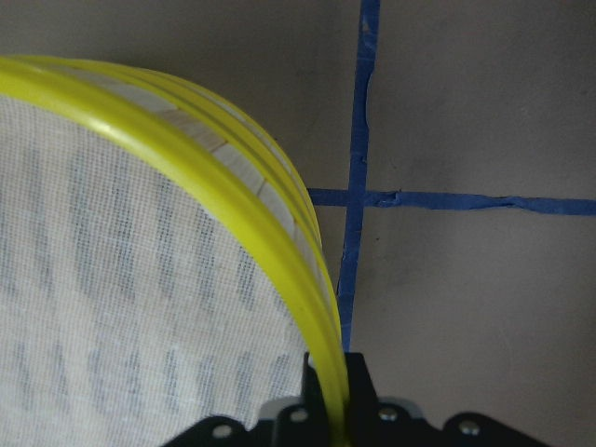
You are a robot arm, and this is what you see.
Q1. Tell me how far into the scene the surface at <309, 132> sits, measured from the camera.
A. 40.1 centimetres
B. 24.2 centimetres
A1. B

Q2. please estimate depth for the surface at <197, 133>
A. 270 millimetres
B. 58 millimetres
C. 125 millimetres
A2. C

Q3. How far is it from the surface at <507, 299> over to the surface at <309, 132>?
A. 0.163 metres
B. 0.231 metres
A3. A

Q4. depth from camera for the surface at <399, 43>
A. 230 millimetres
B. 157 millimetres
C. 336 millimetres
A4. A

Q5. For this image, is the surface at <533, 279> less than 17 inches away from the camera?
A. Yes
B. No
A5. A

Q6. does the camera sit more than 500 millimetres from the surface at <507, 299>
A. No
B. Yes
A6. A

